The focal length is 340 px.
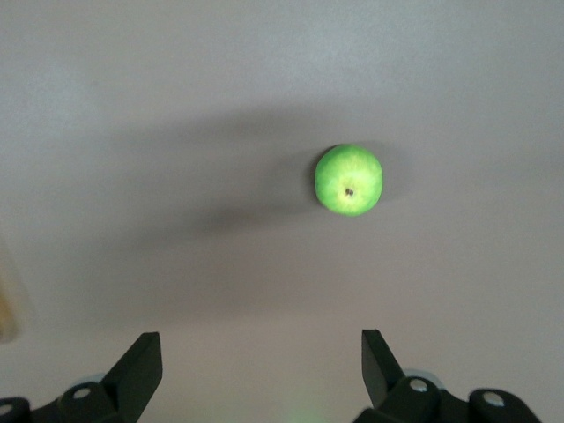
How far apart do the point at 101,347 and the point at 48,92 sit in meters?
0.383

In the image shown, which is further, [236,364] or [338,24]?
[236,364]

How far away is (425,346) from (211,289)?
1.107ft

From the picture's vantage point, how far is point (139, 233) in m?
0.467

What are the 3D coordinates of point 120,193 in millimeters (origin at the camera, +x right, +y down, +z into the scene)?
(-216, -26, 447)

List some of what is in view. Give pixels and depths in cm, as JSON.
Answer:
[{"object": "apple", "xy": [350, 180], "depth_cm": 36.9}]

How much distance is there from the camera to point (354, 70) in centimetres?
38.8

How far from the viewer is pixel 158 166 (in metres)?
0.434

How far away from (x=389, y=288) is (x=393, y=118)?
23.7cm

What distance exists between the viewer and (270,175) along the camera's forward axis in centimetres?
43.5

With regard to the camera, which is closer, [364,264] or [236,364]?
[364,264]

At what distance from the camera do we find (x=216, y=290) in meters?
0.496

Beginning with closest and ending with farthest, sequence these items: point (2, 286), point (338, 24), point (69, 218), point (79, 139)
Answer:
point (338, 24), point (79, 139), point (69, 218), point (2, 286)

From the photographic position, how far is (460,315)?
19.74 inches

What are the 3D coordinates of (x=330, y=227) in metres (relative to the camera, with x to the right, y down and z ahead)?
(0.063, 0.020, 0.457)

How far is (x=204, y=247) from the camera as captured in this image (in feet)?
1.549

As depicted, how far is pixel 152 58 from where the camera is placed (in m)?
0.390

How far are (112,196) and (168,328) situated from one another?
217 millimetres
